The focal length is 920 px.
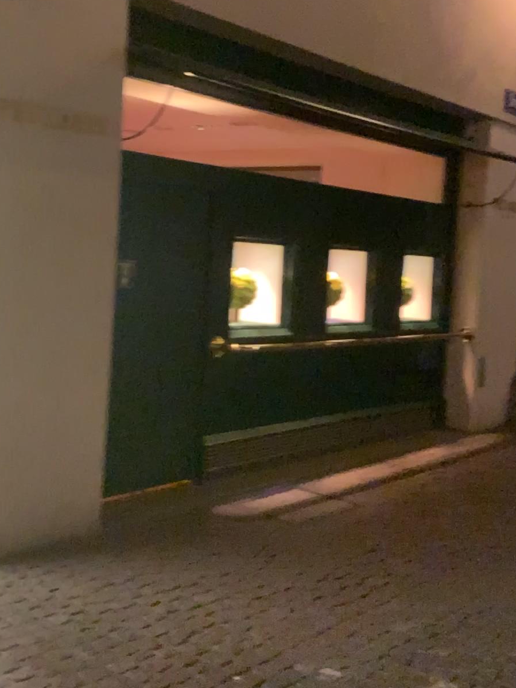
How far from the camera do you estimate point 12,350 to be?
4760mm

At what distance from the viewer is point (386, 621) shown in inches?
168

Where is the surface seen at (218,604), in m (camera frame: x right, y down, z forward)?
(-0.18, 1.20, 4.36)

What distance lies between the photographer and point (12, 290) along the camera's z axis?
4.71 meters

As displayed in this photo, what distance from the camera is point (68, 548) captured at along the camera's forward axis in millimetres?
4940

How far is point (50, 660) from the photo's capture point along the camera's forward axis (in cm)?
369

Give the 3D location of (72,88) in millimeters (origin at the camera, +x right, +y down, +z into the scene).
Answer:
(-1002, -1379, 4871)

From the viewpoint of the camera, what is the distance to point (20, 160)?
467 centimetres

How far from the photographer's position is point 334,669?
3.77m

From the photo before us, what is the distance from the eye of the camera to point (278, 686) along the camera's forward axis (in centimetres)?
361

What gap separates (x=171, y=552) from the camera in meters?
5.00
